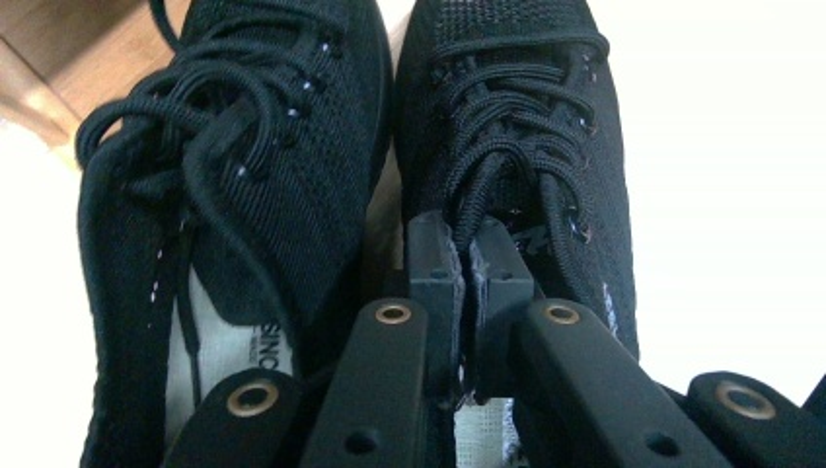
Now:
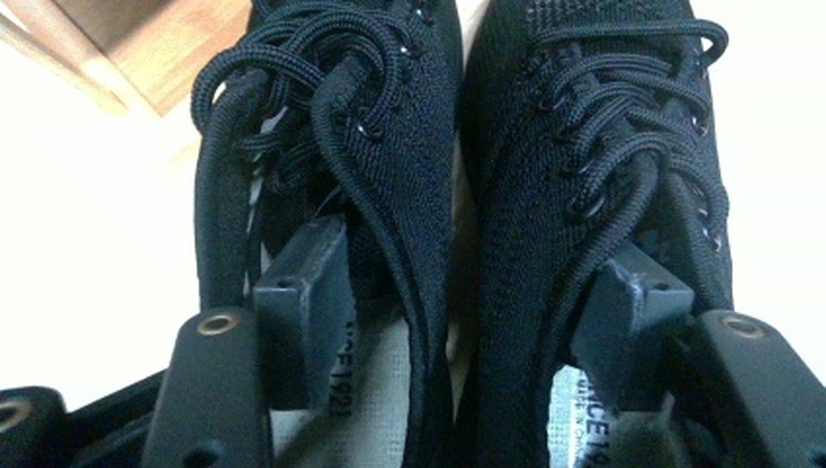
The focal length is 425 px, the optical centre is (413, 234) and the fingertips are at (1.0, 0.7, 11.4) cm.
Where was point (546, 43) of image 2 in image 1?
[444, 57]
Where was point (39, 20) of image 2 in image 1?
out of view
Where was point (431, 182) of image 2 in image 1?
[331, 209]
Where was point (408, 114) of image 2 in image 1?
[305, 147]
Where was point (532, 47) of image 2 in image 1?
[432, 62]
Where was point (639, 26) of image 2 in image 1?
[528, 37]
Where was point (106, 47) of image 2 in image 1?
[47, 76]
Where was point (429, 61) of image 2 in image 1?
[336, 91]
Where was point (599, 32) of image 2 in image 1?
[489, 45]
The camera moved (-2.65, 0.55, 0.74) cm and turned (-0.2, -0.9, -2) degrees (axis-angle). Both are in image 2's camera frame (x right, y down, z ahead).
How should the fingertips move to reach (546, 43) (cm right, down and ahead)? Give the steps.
Same point in image 1: (444, 57)
Lens distortion: small
With the camera's turn undone = (444, 57) rotated by (0.2, 0.9, 2) degrees = (457, 56)
Shift in x = 457 - 546 = -89 px
Pixels from centre = 457 - 413 = 44 px
Depth = (focal length * move right - pixels from centre * move ahead) / shift = (425 * (-2.65) - 44 * 0.74) / (-89) = (-1126.25 - 32.56) / (-89) = -1158.81 / (-89) = 13.0 cm
Right of the camera = (x - centre x) * depth / focal length = (546 - 413) * 13.0 / 425 = 4.1 cm
Down from the camera = (y - centre y) * depth / focal length = (43 - 234) * 13.0 / 425 = -5.8 cm
From the fingertips = (right, down, depth) - fingertips = (4.1, -5.8, 13.0) - (1.0, 0.7, 11.4) = (3.1, -6.5, 1.6) cm
Would closing now pinch that exact spot? no
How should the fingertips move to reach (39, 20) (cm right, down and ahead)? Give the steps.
Same point in image 1: out of view, so can't triangulate
Estimated depth: about 22.7 cm
Right of the camera = (x - centre x) * depth / focal length = (39 - 413) * 22.7 / 425 = -20.0 cm
Down from the camera = (y - centre y) * depth / focal length = (20 - 234) * 22.7 / 425 = -11.4 cm
From the fingertips = (right, down, depth) - fingertips = (-20.0, -11.4, 22.7) - (1.0, 0.7, 11.4) = (-21.0, -12.1, 11.3) cm
Would closing now pinch that exact spot? no
